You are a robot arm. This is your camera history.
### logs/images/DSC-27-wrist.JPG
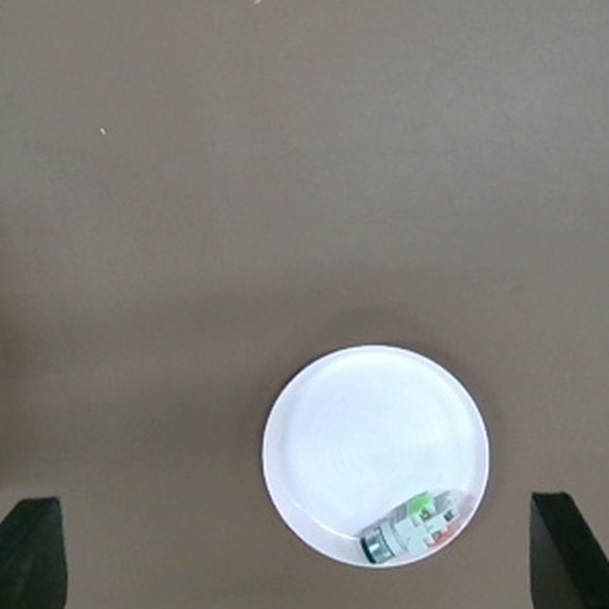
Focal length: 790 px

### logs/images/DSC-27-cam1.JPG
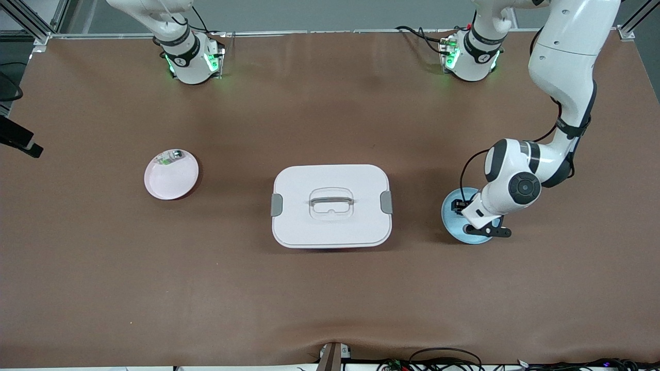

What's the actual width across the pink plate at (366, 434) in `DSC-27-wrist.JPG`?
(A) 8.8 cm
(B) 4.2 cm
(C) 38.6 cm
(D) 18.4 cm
D
